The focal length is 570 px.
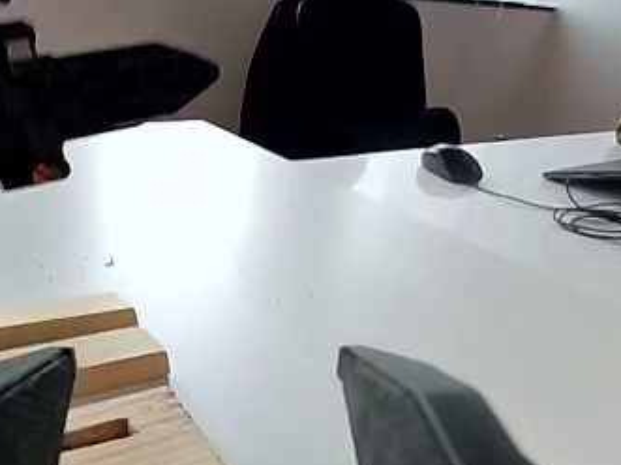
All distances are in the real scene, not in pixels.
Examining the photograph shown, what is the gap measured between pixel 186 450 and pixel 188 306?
0.633 ft

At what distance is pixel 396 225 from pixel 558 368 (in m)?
0.279

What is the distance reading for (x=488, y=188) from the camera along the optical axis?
83.3 centimetres

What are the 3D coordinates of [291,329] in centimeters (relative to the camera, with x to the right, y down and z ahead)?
(-1.4, 7.1, 41.8)

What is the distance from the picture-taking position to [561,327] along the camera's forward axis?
470 millimetres

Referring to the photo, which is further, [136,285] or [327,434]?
[136,285]

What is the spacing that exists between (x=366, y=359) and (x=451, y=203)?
68.3cm

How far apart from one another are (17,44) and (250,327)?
0.235 m

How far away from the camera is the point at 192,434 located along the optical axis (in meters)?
0.261

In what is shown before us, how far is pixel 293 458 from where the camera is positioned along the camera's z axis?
290 millimetres

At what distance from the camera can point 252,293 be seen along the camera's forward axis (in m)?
0.467

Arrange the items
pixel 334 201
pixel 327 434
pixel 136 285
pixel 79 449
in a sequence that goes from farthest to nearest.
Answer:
pixel 334 201
pixel 136 285
pixel 327 434
pixel 79 449

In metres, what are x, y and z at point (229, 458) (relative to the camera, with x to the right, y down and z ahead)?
(-0.041, 0.118, 0.283)

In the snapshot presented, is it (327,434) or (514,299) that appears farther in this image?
(514,299)

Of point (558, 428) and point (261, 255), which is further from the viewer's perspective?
point (261, 255)

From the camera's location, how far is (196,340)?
38.8 cm

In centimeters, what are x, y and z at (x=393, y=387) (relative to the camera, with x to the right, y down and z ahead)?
(1.2, 2.2, 8.1)

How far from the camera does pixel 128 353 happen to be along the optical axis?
1.056 ft

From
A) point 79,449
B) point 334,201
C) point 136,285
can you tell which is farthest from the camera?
point 334,201

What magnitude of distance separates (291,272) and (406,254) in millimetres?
131

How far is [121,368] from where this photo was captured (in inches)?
12.37

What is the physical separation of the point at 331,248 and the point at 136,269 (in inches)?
7.63

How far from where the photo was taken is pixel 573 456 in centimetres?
32.4
